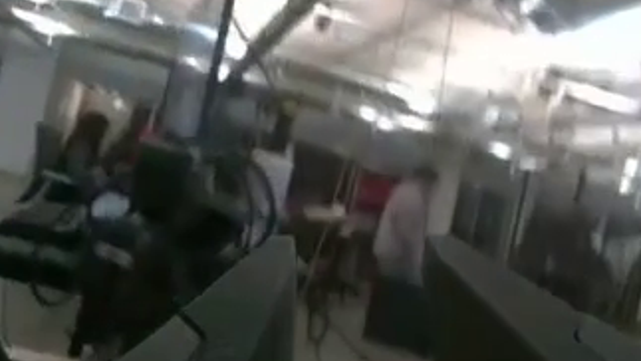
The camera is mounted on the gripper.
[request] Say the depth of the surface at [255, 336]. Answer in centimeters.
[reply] Somewhere near 7 centimeters.
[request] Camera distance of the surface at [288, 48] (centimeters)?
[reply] I'd say 473 centimeters.
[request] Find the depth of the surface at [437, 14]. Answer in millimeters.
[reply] Approximately 4401 millimeters.
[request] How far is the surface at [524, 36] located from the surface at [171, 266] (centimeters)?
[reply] Straight line: 434 centimeters.
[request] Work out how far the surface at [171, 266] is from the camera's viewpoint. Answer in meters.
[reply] Its depth is about 0.54 meters.
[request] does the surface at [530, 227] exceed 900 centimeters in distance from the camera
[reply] No.
